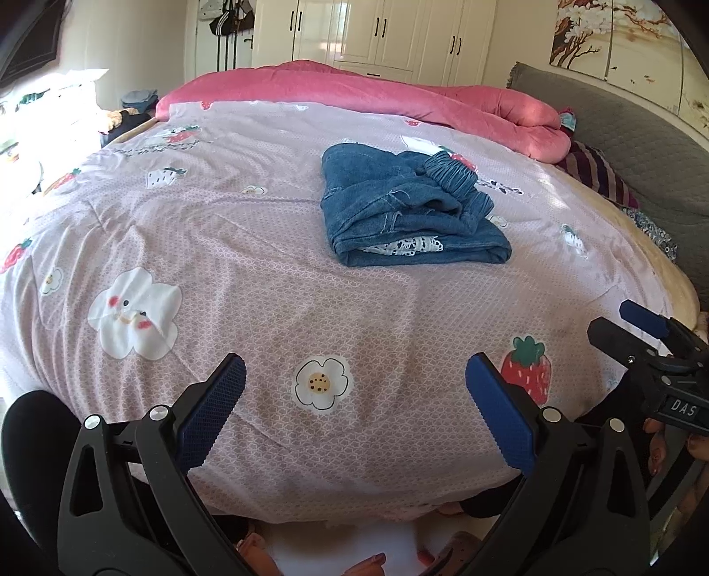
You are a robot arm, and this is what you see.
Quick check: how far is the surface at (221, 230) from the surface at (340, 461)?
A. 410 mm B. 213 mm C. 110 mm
B
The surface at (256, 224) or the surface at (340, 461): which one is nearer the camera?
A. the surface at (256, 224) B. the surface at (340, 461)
B
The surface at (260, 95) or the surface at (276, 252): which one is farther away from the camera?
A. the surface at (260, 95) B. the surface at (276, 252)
A
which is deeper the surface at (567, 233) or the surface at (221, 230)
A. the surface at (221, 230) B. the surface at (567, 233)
B
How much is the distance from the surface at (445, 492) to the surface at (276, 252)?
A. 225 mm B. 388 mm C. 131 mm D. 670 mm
A
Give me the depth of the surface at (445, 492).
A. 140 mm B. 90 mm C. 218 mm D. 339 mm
A
